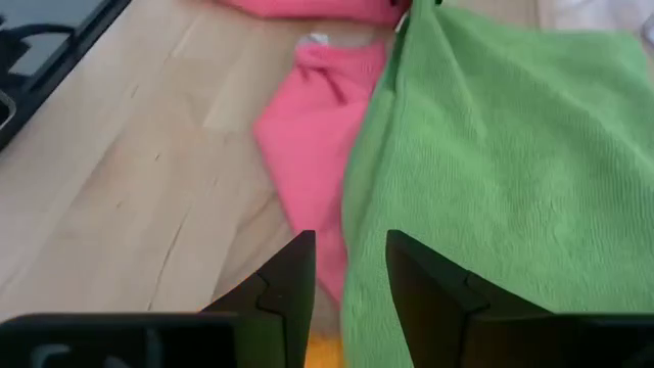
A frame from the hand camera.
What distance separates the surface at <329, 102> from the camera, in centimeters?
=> About 21.2 centimeters.
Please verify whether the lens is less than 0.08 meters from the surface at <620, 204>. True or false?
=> False
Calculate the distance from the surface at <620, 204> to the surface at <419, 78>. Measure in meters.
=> Roughly 0.136 meters in a straight line.
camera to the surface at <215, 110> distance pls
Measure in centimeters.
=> Roughly 21.5 centimeters from the viewpoint.
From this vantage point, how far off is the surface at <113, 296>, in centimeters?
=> It's about 15.8 centimeters away.
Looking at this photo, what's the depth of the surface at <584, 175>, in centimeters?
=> Looks like 19.1 centimeters.
